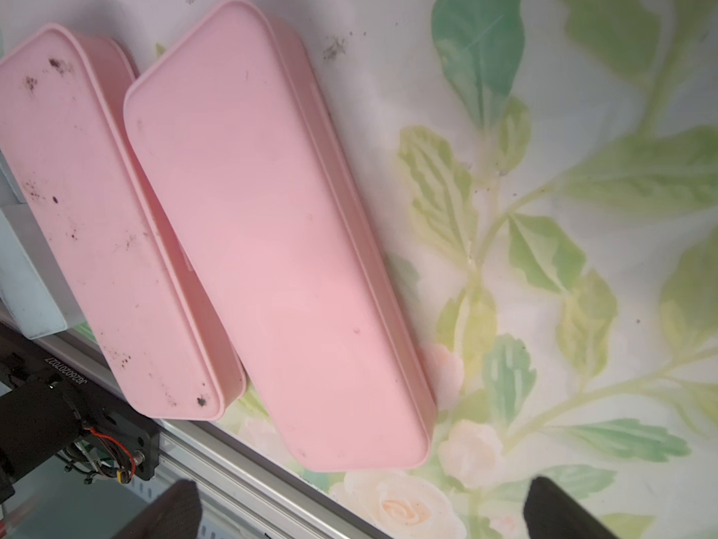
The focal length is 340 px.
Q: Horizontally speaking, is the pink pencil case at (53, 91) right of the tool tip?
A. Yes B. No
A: B
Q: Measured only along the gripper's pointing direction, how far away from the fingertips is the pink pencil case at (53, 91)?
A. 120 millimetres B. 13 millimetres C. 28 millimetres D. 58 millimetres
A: A
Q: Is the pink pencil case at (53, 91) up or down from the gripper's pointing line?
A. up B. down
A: A
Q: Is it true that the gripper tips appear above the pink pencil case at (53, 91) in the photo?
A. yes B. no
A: B
